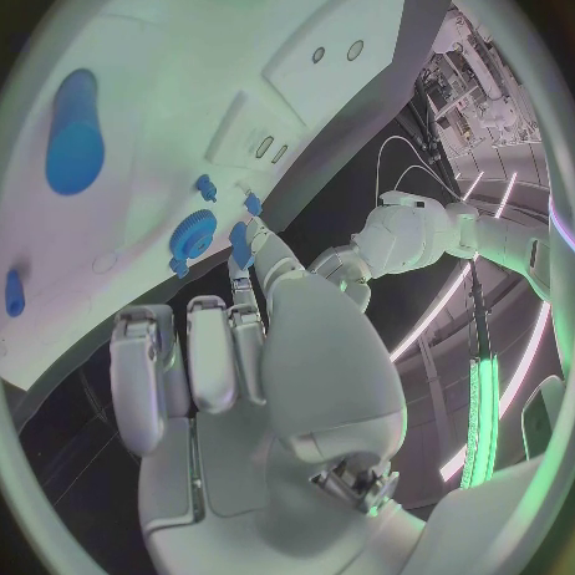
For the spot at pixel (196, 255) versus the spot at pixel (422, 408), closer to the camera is the spot at pixel (196, 255).
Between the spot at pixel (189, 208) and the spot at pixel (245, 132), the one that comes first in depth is the spot at pixel (245, 132).
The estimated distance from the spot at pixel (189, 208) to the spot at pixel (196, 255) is 54 mm.
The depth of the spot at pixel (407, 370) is 2231 mm.
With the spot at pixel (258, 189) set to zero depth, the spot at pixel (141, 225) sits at -135 mm.
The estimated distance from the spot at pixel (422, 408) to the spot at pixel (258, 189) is 3212 mm.
